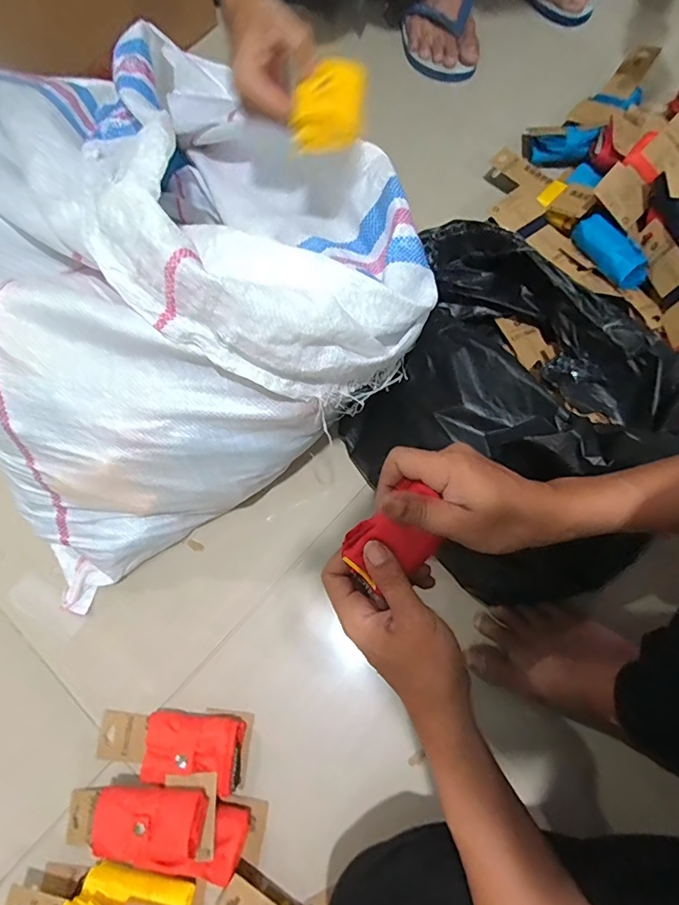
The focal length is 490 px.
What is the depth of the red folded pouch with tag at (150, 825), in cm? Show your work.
Endpoints: (67, 828), (215, 828)
Real span ~ 14.2 cm
Apparent span = 215 - 67 = 148 px
Distance = focal length * real span / apparent span = 490 * 14.2 / 148 = 47.0 cm
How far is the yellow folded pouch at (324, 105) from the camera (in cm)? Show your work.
Endpoints: (329, 58), (328, 152)
Real span ~ 8.4 cm
Apparent span = sqrt((329 - 328)**2 + (152 - 58)**2) = 94 px
Distance = focal length * real span / apparent span = 490 * 8.4 / 94 = 43.8 cm
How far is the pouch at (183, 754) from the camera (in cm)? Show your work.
Endpoints: (99, 732), (245, 759)
Real span ~ 15.3 cm
Apparent span = sqrt((245 - 99)**2 + (759 - 732)**2) = 148 px
Distance = focal length * real span / apparent span = 490 * 15.3 / 148 = 50.7 cm
